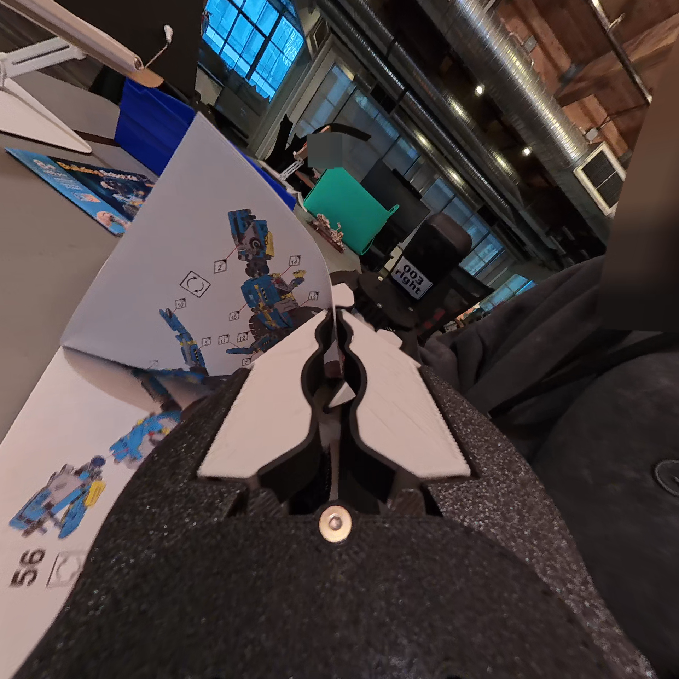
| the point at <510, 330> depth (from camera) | 16 inches. |
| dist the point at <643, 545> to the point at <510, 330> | 11 inches. |
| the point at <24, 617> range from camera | 4 inches. |
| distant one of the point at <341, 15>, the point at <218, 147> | The point at <341, 15>. |
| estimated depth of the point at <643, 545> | 7 inches. |
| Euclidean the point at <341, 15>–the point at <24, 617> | 274 inches. |
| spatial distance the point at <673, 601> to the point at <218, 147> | 13 inches. |
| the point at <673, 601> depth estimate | 6 inches. |
